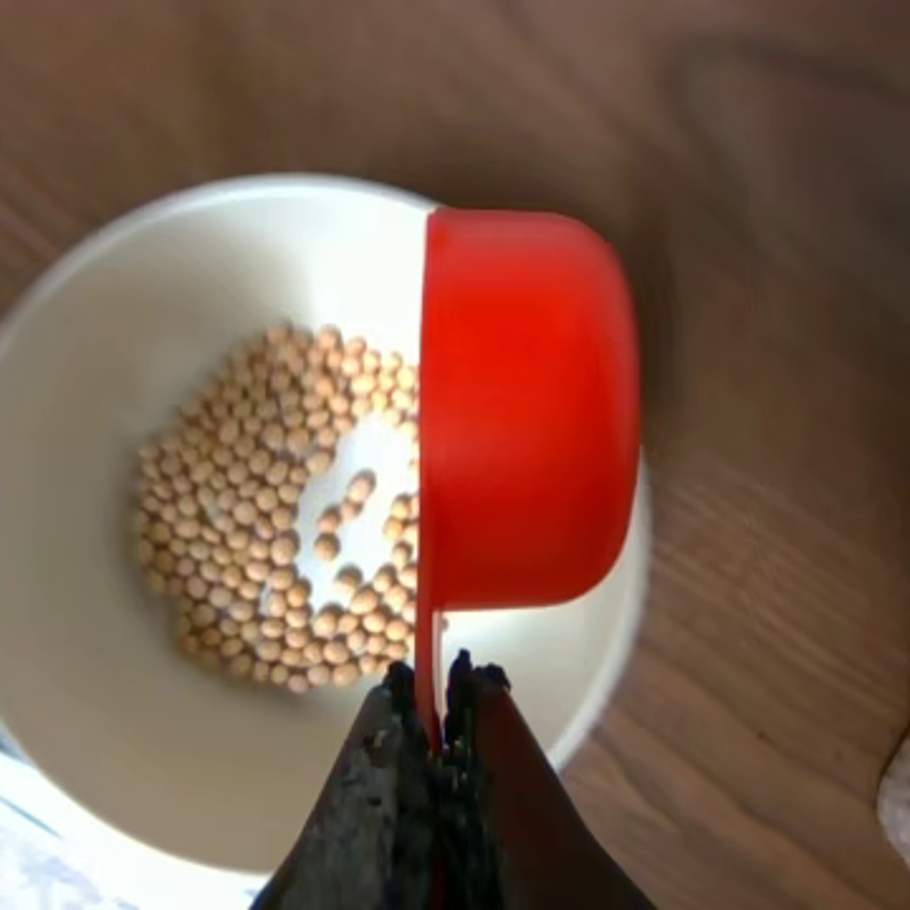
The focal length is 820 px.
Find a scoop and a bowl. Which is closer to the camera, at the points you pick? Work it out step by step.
Scoop: at (532, 388), depth ~ 9.4 cm
Bowl: at (188, 754), depth ~ 22.2 cm
Compare the depths: 9.4 < 22.2
Answer: scoop
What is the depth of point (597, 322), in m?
0.10
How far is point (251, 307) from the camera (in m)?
0.24
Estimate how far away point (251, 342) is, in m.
0.25
